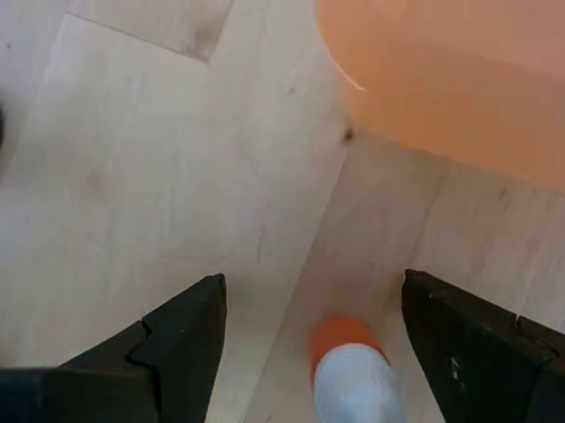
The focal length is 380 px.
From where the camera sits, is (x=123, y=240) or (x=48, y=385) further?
(x=123, y=240)

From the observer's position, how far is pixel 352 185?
105 mm

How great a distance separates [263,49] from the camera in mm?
105

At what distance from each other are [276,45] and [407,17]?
0.037 m

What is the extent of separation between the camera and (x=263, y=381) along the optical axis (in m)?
0.106

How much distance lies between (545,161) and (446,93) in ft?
0.107

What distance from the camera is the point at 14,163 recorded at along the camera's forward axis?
0.105m

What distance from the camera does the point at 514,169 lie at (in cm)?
10.4

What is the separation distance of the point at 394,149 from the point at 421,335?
0.049m

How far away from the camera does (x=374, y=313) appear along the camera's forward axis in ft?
0.345

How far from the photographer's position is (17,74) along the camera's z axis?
0.105 metres

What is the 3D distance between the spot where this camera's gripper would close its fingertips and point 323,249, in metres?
0.011

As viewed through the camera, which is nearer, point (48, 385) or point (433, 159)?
point (48, 385)

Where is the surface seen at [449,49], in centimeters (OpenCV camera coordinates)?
(4.5, -4.4, 10.3)

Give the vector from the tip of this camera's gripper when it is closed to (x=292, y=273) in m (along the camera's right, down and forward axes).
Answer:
(-0.006, -0.003, -0.004)

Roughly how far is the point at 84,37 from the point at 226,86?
0.042 m

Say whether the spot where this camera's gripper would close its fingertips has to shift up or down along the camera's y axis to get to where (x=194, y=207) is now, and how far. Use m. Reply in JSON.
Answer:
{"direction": "up", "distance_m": 0.021}

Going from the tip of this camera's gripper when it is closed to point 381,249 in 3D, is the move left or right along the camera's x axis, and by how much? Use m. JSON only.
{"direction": "right", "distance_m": 0.019}

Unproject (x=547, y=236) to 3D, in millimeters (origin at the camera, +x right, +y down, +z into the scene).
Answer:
(72, 7, 104)

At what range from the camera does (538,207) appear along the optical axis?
10.4 centimetres

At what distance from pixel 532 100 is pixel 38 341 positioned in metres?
0.152

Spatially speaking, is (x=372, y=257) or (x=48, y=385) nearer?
(x=48, y=385)

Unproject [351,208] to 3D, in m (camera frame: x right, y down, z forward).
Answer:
(0.019, -0.001, 0.105)

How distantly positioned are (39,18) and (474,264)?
0.138m

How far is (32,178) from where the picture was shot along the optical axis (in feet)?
0.344
